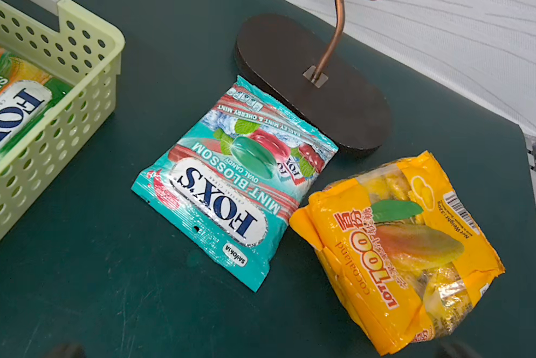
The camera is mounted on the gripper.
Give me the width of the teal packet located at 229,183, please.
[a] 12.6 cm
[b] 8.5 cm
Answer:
a
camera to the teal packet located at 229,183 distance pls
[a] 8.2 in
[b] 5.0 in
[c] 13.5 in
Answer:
c
